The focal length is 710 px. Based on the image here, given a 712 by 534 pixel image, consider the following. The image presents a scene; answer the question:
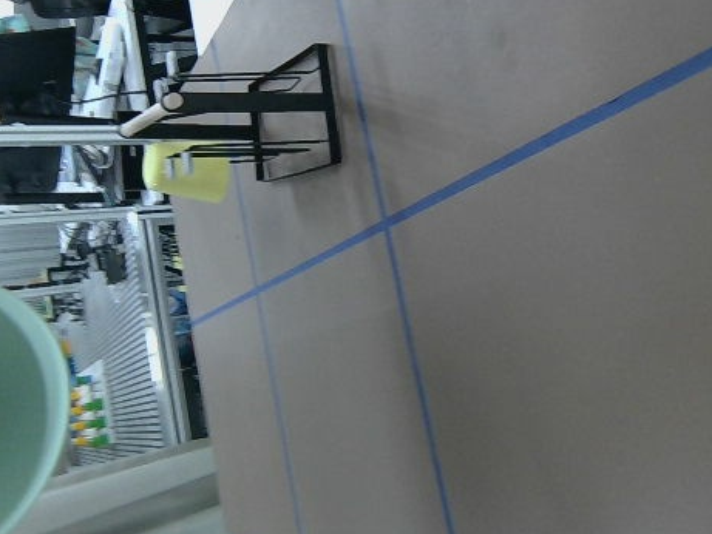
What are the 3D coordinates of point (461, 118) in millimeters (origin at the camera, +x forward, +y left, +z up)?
(572, -86, 122)

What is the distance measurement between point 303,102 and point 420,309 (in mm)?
257

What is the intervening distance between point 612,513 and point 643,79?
0.937 ft

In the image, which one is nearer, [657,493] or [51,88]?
[657,493]

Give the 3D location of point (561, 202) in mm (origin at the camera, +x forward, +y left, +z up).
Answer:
(483, -142, 44)

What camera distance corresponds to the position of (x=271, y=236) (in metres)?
0.98

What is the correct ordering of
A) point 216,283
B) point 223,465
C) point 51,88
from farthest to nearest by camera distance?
point 51,88
point 223,465
point 216,283

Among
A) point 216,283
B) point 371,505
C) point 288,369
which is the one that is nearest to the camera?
point 371,505

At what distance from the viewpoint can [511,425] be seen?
56.4 cm

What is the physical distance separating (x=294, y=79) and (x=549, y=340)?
0.47 m

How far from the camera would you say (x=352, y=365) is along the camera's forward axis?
2.633 feet

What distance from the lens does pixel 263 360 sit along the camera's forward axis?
1068 millimetres

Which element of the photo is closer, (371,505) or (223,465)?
(371,505)

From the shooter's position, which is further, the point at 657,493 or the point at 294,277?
the point at 294,277

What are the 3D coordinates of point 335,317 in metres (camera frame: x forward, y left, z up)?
(0.828, 0.023, -0.058)

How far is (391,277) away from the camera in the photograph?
2.305ft

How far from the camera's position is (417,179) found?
0.64 metres

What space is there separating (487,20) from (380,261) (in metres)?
0.27

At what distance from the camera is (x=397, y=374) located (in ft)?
2.35

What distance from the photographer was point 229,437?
4.171ft

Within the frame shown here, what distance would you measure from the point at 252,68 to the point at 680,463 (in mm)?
747

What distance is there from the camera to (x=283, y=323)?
974 millimetres

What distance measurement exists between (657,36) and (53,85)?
2.10 metres
